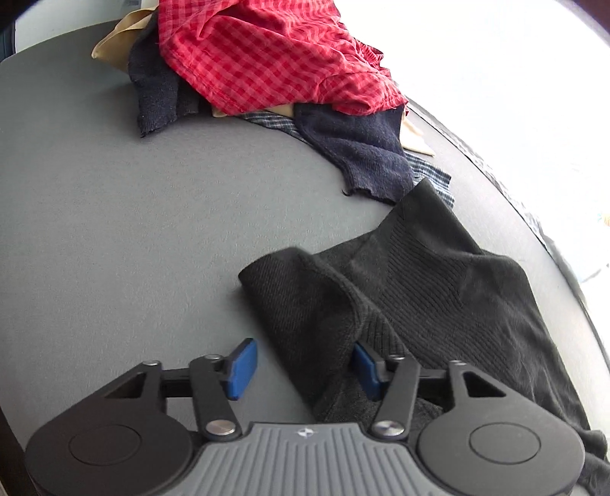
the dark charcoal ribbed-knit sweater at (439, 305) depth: 22.2 centimeters.
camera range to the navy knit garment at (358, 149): 29.0 centimeters.
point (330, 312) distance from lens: 15.3 centimeters.
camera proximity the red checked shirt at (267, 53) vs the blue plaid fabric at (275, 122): The red checked shirt.
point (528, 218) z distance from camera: 43.4 centimeters.
